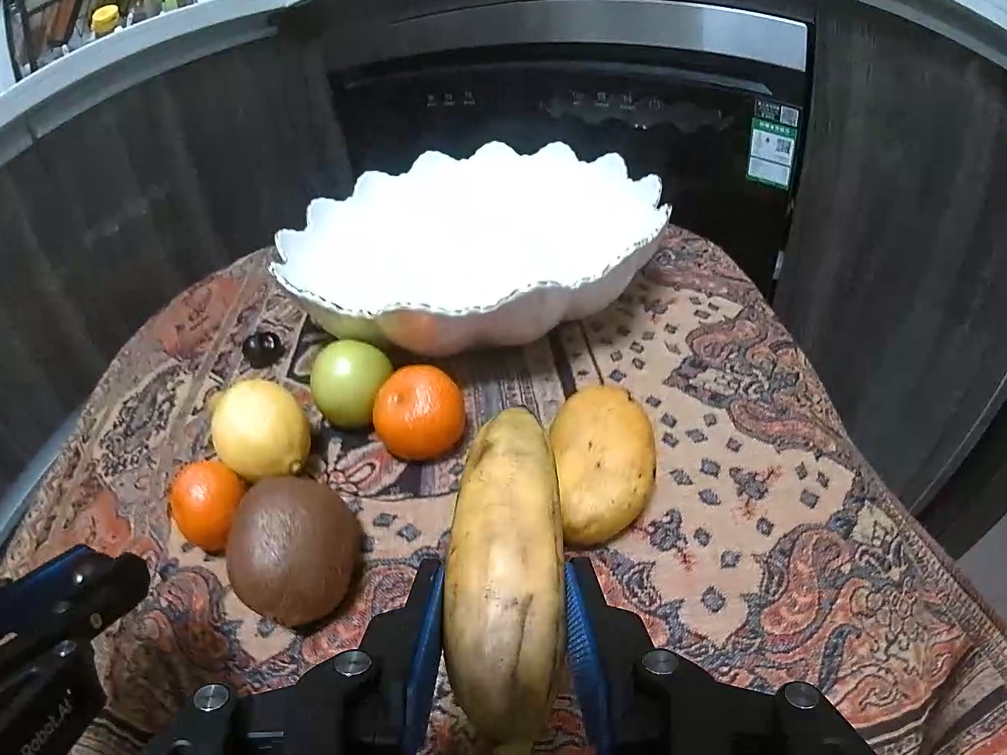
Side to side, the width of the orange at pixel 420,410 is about 4.6 centimeters.
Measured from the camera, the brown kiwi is 17.5 centimeters away.
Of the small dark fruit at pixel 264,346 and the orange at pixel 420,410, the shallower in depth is the orange.
